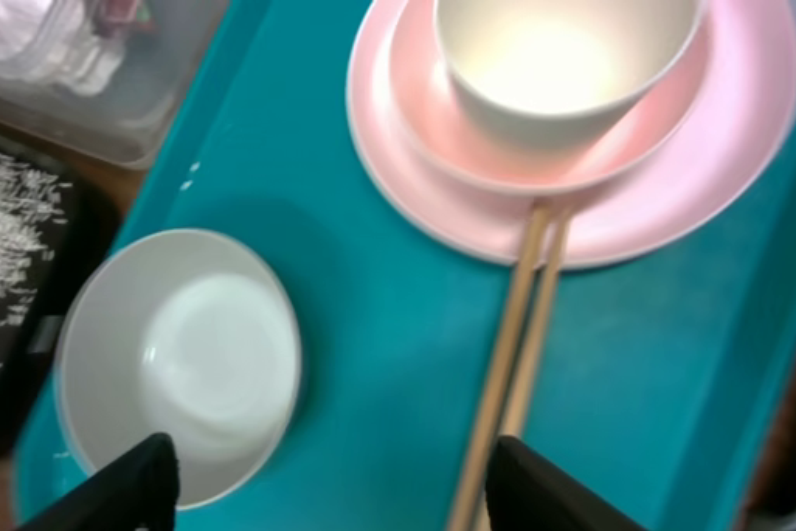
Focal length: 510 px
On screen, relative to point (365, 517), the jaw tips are higher.
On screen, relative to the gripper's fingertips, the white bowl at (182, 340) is higher.
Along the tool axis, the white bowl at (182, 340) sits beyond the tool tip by 0.158m.
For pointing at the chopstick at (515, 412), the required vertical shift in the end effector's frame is down.
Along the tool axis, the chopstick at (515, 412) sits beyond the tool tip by 0.089m.
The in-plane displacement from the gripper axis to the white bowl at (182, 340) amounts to 0.080m left and 0.071m down.
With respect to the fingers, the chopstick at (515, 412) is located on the right.
